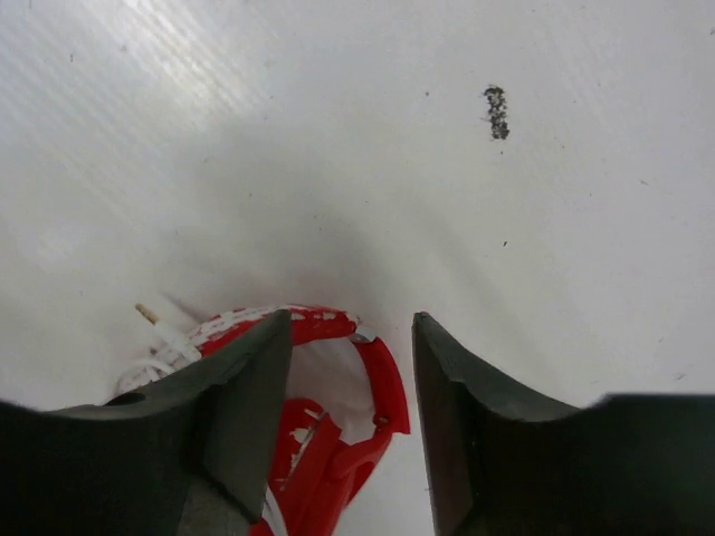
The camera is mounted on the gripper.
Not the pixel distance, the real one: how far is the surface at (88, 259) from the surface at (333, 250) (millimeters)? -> 115 millimeters
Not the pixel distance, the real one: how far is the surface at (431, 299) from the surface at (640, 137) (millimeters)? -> 162 millimeters
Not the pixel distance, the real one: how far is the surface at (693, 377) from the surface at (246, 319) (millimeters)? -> 346 millimeters
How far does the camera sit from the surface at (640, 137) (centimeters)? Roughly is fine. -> 26 centimeters
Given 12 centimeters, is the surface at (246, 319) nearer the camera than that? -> no
